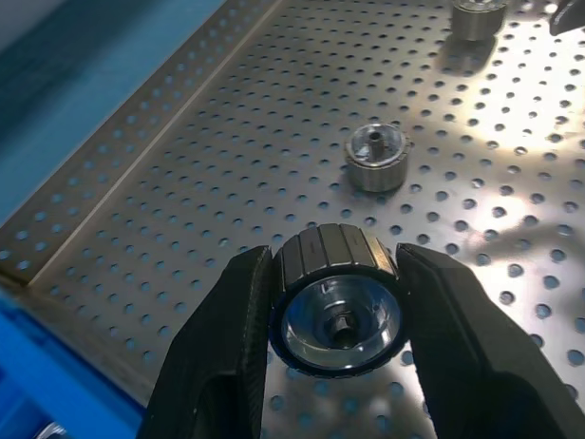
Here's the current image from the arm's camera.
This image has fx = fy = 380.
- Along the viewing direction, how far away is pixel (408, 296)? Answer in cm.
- 9.3 centimetres
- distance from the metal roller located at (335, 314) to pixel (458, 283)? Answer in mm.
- 31 millimetres
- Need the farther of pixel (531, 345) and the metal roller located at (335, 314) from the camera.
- The metal roller located at (335, 314)
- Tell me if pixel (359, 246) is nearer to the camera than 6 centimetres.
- No
